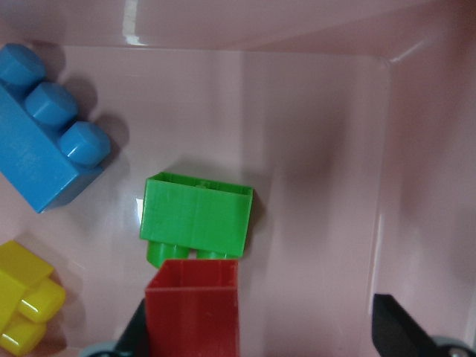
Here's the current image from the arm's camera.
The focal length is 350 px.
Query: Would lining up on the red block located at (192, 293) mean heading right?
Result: no
